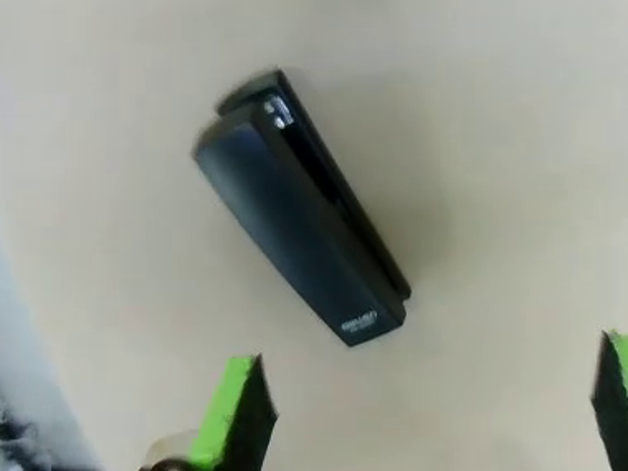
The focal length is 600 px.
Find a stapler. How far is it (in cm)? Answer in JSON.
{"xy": [303, 210], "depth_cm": 21.7}
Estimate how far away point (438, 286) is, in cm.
27.9
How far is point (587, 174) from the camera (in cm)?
25.7
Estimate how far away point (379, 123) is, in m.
0.256
